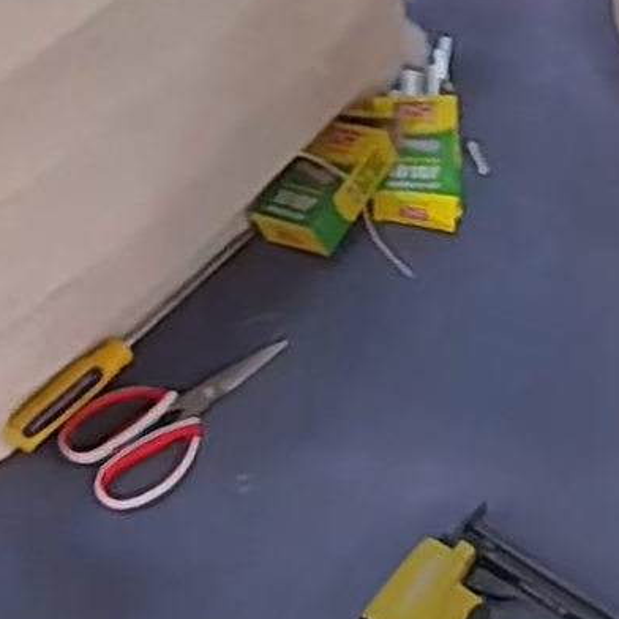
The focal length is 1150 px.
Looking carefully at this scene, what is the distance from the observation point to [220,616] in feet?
2.659

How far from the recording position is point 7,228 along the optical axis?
74.9 centimetres

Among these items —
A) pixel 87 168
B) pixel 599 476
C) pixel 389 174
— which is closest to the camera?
pixel 87 168

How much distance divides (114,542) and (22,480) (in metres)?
0.092

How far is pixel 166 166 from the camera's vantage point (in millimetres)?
809

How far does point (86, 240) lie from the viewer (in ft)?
2.611

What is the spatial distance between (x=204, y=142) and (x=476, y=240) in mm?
273

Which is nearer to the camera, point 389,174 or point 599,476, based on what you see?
point 599,476

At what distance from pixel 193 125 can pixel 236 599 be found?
332 mm

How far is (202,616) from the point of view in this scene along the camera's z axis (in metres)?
0.809

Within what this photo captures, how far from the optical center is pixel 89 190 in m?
0.773

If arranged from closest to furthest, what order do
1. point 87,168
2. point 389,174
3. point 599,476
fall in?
point 87,168 < point 599,476 < point 389,174

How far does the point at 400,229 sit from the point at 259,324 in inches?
5.76

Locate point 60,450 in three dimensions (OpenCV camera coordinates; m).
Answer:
(-0.188, 0.109, 0.889)

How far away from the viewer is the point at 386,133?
0.980 m

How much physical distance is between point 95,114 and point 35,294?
13.1 cm

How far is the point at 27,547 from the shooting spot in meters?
0.838

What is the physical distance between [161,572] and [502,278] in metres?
0.378

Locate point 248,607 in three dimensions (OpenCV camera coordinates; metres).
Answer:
(-0.044, 0.214, 0.816)

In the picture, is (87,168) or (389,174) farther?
(389,174)

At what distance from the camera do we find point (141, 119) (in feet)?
2.541

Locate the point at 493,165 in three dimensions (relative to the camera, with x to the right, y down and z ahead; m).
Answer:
(0.164, -0.127, 1.029)

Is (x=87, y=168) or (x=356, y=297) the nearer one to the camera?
(x=87, y=168)
